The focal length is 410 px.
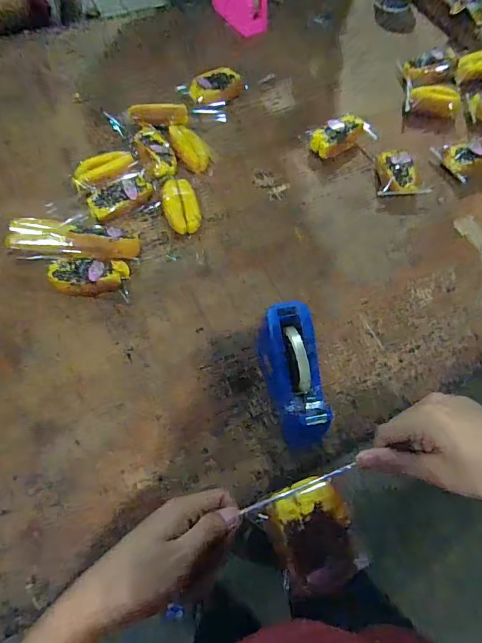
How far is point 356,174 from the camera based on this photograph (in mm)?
860

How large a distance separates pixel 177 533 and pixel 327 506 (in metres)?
0.124

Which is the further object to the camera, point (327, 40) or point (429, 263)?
point (327, 40)

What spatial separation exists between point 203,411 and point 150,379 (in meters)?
0.104

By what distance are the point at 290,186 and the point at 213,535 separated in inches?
27.47

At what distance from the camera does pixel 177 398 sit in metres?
0.652

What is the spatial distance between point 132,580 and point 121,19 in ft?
4.094

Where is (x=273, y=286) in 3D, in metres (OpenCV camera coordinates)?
(0.059, -0.064, 0.742)

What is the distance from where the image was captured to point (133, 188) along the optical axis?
77.3cm

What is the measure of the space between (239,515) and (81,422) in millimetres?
379

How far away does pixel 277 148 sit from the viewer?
2.896 ft

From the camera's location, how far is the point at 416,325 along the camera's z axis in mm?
720

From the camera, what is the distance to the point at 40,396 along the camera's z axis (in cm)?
63.5

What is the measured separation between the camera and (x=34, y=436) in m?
0.611

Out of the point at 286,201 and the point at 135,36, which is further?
the point at 135,36

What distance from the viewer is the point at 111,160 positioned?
804 mm

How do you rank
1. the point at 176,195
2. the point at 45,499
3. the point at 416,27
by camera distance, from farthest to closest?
the point at 416,27
the point at 176,195
the point at 45,499

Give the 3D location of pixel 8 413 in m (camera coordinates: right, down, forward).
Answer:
(-0.357, 0.141, 0.622)

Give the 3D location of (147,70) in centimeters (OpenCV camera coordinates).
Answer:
(-23.1, -62.3, 100.7)

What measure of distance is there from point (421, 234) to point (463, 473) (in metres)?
0.590

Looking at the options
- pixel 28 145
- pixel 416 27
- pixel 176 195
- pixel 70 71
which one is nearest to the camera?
pixel 176 195

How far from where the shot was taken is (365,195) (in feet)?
2.759

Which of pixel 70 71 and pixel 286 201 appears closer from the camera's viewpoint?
pixel 286 201
